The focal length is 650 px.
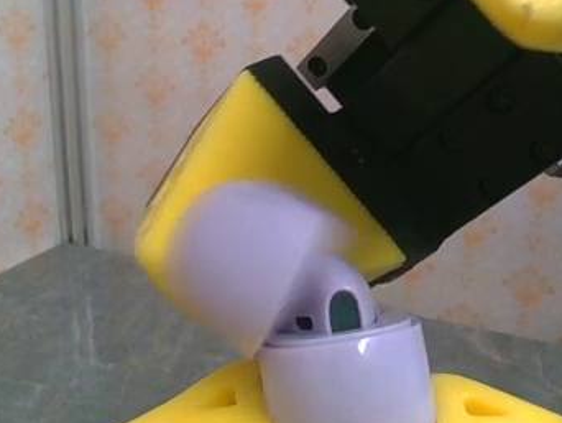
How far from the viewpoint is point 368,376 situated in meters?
0.069

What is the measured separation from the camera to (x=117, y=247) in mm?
956

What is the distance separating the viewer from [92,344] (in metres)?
0.675

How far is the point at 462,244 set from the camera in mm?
744

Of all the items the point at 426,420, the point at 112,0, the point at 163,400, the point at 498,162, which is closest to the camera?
the point at 426,420

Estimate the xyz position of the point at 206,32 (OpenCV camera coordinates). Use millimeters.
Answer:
(-91, -222, 800)

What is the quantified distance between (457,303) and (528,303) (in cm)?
8.3

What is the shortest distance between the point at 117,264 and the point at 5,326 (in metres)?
0.175

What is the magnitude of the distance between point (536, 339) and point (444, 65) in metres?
0.675

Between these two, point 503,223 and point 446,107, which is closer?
point 446,107

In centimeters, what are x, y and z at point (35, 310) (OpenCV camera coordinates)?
(-26.4, 10.6, 74.1)

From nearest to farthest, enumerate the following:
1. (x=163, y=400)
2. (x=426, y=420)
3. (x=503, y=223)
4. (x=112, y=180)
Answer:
(x=426, y=420), (x=163, y=400), (x=503, y=223), (x=112, y=180)

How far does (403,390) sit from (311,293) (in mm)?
15

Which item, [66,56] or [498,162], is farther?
[66,56]

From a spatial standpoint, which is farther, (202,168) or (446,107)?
(446,107)

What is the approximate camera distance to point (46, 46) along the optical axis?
2.834ft

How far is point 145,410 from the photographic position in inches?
22.70

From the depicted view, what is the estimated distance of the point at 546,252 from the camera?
2.321ft

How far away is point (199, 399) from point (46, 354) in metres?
0.627

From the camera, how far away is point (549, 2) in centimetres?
5.7

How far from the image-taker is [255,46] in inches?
30.66

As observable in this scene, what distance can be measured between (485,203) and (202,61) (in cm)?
70.1

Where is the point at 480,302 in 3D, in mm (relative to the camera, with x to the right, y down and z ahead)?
(238, 108, 757)
